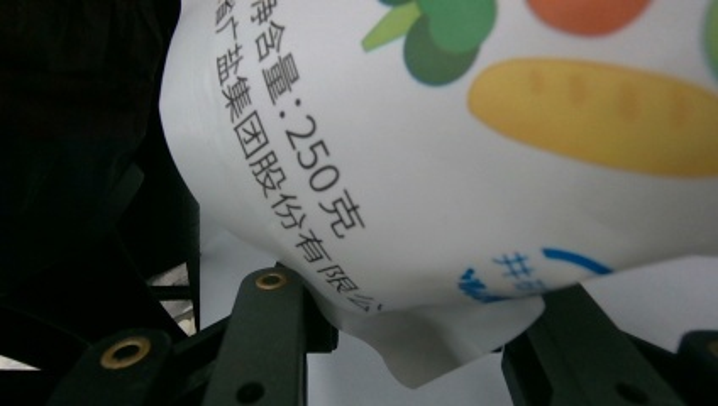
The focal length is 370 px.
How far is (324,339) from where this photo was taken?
8.0 cm

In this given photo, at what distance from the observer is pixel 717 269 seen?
0.118 m

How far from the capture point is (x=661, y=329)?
0.114 metres

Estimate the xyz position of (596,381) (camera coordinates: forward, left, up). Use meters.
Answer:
(0.051, -0.033, -0.025)

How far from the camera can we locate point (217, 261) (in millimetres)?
252

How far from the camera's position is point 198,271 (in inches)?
10.07

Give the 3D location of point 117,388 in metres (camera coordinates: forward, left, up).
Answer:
(0.053, 0.035, -0.027)

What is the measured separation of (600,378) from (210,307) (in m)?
0.216

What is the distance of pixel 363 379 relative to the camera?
0.487 feet

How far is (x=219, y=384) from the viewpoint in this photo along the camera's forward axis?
2.10 inches

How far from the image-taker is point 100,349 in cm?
5.9

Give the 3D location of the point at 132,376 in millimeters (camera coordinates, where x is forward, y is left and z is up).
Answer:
(55, 34, -26)

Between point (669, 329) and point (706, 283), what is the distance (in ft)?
0.066

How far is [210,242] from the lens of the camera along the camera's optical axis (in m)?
0.272
